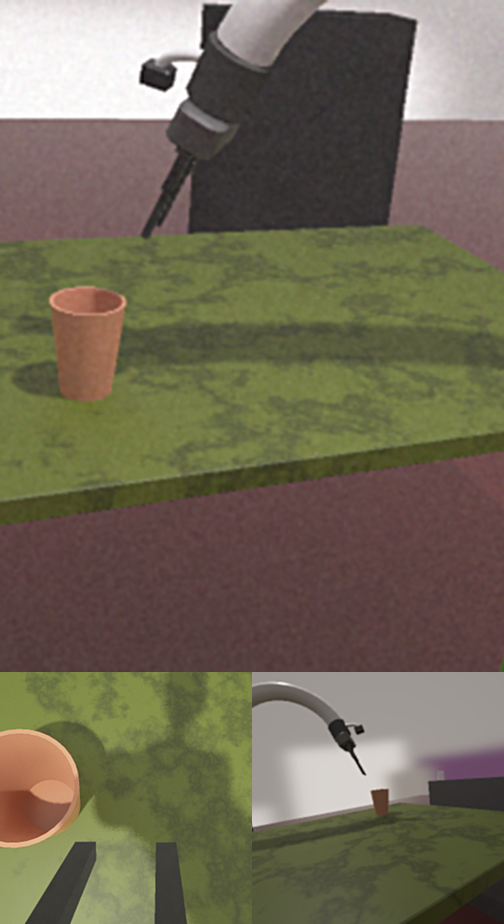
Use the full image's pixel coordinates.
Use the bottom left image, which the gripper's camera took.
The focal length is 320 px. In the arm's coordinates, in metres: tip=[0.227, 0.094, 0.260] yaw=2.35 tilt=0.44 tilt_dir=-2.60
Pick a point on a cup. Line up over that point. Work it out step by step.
Cup: pixel (22, 789)
Where the gripper would land: (123, 847)
Error right in the image ≈ -0.098 m
Error up in the image ≈ 0.055 m
Image right, in the arm's axes = (cos(yaw), sin(yaw)) = (cos(2.35), sin(2.35)) = (-0.703, 0.711)
Image up, in the arm's axes = (-sin(yaw), cos(yaw)) = (-0.711, -0.703)
Move = error right * image right + error up * image up = -0.098 * (-0.703, 0.711) + 0.055 * (-0.711, -0.703) = (0.030, -0.108) m
Goal = tip + move = (0.227, 0.094) + (0.030, -0.108) = (0.257, -0.014) m
Length of the move = sqrt(0.030^2 + (-0.108)^2) = 0.112 m
Already lined up (within 0.02 m)? 0.112 >= 0.02, so no
